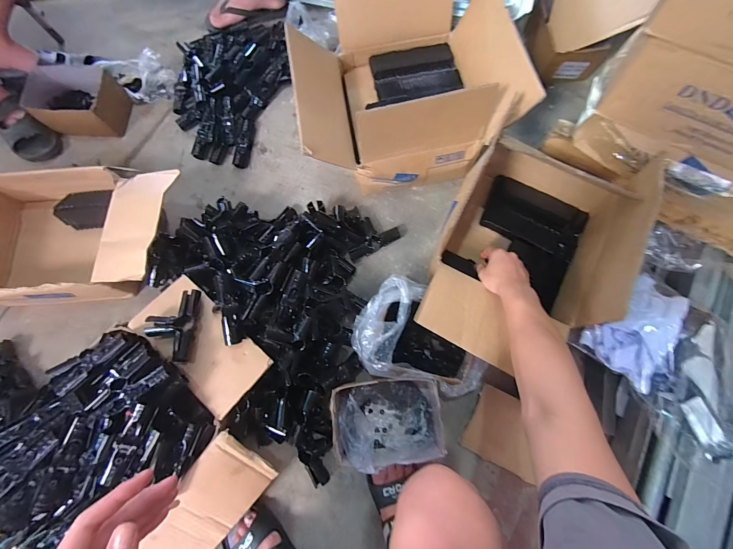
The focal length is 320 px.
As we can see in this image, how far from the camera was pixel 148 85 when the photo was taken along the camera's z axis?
0.873 m

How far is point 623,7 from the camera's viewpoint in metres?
0.681

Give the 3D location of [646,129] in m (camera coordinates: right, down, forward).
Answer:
(0.451, -0.233, 0.515)

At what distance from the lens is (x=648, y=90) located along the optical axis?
467 mm

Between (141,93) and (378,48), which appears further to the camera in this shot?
(141,93)

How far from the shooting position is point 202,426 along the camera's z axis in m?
0.565

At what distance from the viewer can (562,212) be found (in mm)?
719

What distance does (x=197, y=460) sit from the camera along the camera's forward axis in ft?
1.830

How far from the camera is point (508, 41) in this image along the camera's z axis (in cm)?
61.0

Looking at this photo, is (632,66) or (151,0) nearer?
(632,66)

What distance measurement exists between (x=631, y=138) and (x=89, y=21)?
4.802 ft

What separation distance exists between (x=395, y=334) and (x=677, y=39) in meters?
0.566

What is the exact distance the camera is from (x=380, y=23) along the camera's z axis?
0.733 m

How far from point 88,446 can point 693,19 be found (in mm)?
985

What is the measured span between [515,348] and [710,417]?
0.426 m

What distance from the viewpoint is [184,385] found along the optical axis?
22.01 inches

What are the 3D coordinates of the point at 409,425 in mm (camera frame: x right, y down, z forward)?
(90, 317, 670)

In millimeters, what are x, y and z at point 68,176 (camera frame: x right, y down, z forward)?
(-755, -250, 812)

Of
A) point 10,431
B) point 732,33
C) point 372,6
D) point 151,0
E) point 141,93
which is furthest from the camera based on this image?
point 151,0

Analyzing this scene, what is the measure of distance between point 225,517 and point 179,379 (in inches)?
10.41

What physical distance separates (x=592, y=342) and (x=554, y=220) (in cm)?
27.5

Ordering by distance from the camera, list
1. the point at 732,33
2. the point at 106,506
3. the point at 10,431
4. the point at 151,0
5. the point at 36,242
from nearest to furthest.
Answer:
1. the point at 106,506
2. the point at 732,33
3. the point at 10,431
4. the point at 36,242
5. the point at 151,0

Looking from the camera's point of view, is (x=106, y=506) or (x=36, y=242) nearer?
(x=106, y=506)
